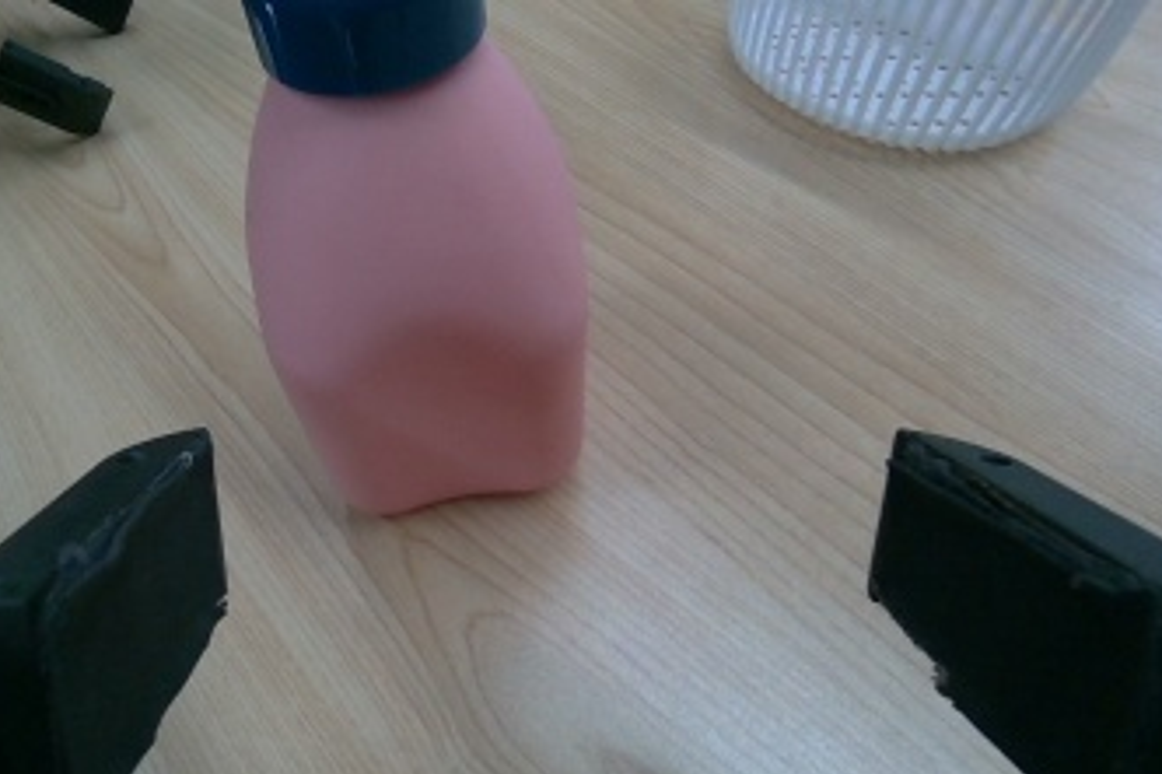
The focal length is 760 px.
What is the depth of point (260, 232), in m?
0.14
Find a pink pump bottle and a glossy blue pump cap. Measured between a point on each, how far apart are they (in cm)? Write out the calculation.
Pink pump bottle: pixel (414, 232), depth: about 13.2 cm
Glossy blue pump cap: pixel (341, 47), depth: about 11.3 cm
Gap across the image: about 2.5 cm
Depth gap = 13.2 - 11.3 = 1.9 cm
Total distance = sqrt(gap across the image^2 + depth gap^2) = sqrt(2.5^2 + 1.9^2) = 3.1 cm
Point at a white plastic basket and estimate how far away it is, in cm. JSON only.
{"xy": [925, 75], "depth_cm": 23.1}
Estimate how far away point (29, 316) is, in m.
0.26
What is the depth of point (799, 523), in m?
0.19
